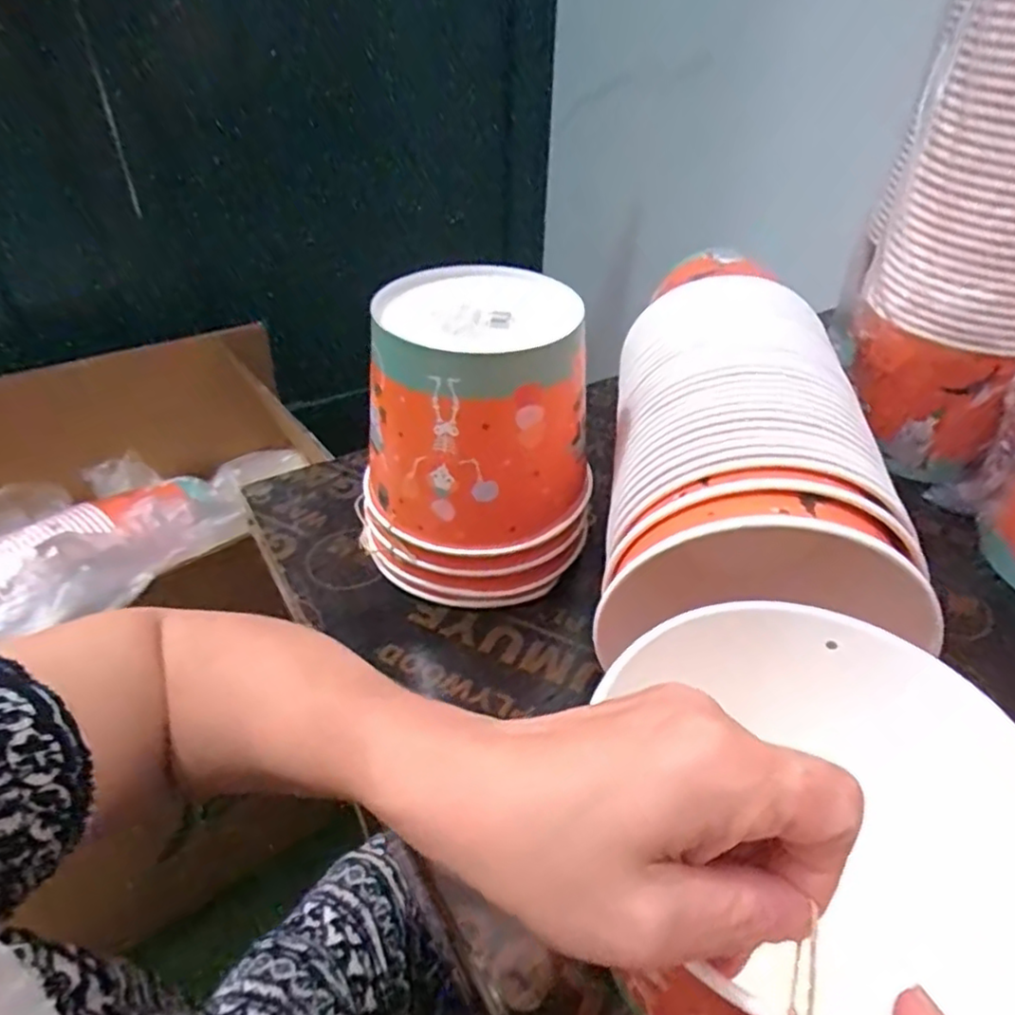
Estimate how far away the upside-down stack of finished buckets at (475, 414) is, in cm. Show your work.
Opposite edges: (475, 264), (475, 607)
Physical size ≈ 23.9 cm
Apparent size = 607 - 264 = 343 px
Focal length ≈ 680 px
Depth = focal length * physical size / apparent size = 680 * 23.9 / 343 = 47.4 cm
